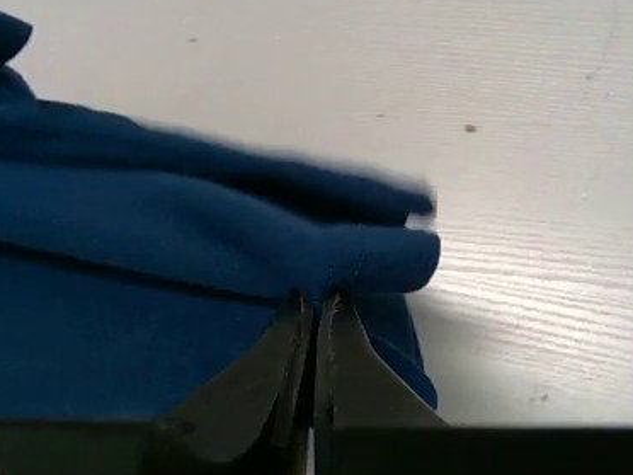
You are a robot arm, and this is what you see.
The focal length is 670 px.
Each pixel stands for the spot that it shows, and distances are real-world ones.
The distance separating the point at [596, 165] and the point at [565, 307] is roughly 8.0 centimetres.
Relative to the camera, the point at [565, 307] sits at a depth of 34.3 centimetres.
From where the picture was taken, the point at [570, 36] is about 38.1 centimetres away.
Of the point at [240, 51] and the point at [569, 62], the shallower in depth is the point at [569, 62].
Looking at the point at [230, 125] and the point at [596, 165], the camera sits closer to the point at [596, 165].
From the lens, the point at [450, 58] is about 40.2 centimetres away.
The point at [230, 125] and the point at [450, 58] are 14.6 centimetres apart.
